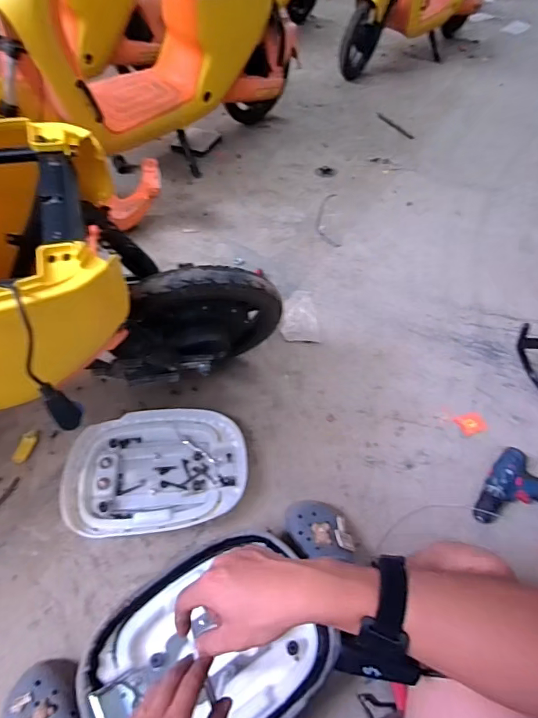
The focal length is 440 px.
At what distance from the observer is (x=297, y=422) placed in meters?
0.996

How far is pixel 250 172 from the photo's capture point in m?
1.712

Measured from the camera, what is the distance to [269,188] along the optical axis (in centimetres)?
162.6

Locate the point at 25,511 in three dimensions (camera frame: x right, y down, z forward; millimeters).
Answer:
(-471, 296, 846)

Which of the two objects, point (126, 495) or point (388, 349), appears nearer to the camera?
point (126, 495)

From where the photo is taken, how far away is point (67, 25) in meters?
1.684

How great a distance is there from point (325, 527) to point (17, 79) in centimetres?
139.1

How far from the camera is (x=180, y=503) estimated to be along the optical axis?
0.854 meters

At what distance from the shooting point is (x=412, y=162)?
172.8 centimetres

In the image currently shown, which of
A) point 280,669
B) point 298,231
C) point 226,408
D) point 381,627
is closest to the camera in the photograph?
point 381,627

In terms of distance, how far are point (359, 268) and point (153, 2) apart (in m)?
1.497

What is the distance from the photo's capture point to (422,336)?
46.13 inches

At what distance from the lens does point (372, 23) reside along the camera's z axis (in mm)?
2155

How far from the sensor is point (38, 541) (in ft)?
2.657

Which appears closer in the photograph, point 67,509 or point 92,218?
point 92,218

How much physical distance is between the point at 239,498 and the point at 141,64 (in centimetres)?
203.2

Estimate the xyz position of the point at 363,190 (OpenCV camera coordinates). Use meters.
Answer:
(0.353, -0.623, 1.629)

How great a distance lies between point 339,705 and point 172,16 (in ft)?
6.205

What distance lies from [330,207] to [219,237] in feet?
1.375

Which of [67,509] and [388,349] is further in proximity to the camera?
[388,349]

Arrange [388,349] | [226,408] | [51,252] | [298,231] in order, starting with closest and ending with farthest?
[51,252]
[226,408]
[388,349]
[298,231]

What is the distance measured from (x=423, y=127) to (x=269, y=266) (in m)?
1.208

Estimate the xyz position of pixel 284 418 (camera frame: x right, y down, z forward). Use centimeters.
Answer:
(3.5, 13.7, 99.9)
